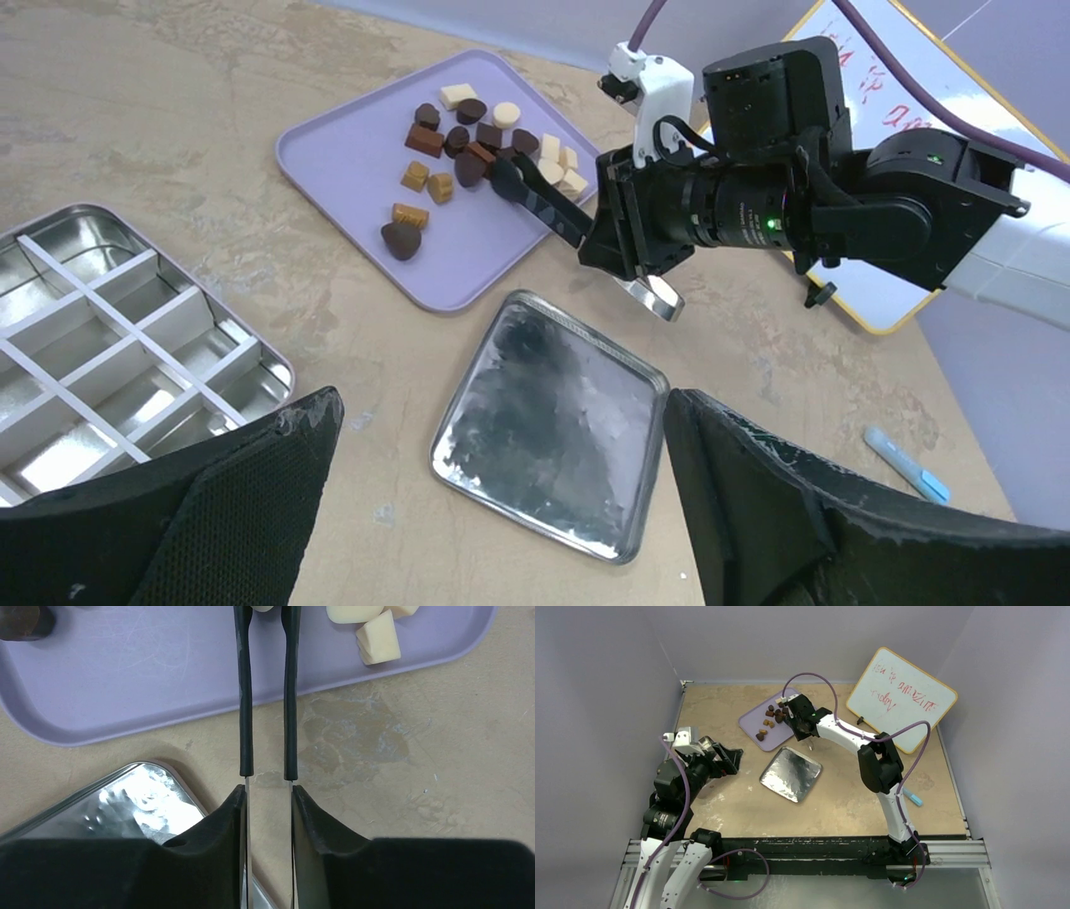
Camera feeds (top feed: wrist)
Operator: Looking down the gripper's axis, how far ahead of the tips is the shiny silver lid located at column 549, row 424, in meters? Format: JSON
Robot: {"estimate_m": 0.156}
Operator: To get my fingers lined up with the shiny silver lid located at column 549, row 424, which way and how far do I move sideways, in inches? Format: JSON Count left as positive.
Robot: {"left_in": -0.5}
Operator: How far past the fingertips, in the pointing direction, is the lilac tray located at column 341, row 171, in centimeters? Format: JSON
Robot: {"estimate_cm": 33.7}
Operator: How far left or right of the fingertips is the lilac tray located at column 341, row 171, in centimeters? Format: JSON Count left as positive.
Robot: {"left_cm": 17.3}
